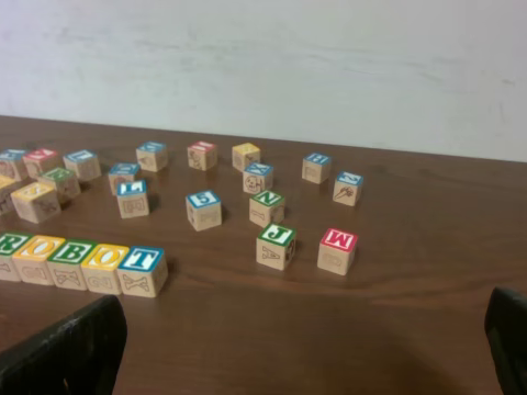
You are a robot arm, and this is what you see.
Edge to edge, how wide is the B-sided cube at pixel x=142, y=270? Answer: The estimated width of the B-sided cube at pixel x=142, y=270 is 4.1 centimeters.
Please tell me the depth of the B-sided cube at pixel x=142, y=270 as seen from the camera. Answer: The B-sided cube at pixel x=142, y=270 is at a depth of 29.2 centimeters.
